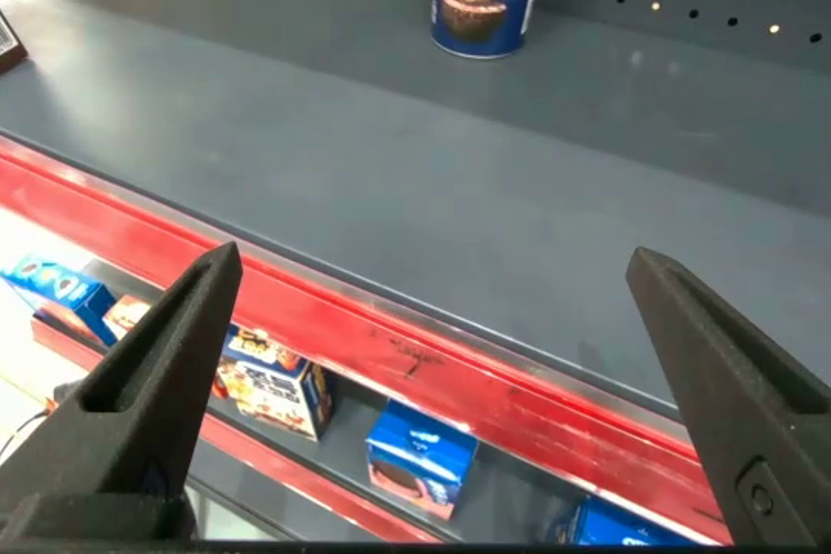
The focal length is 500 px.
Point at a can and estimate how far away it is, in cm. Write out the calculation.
Pixel: (477, 25)
Opposite edges: (431, 29), (527, 29)
Span in pixels = 527 - 431 = 96 px
Actual span: about 6.8 cm
Depth = focal length * actual span / span in pixels = 500 * 6.8 / 96 = 35.4 cm
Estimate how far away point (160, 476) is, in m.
0.079
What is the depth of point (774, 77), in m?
0.355
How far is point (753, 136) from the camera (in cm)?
31.6
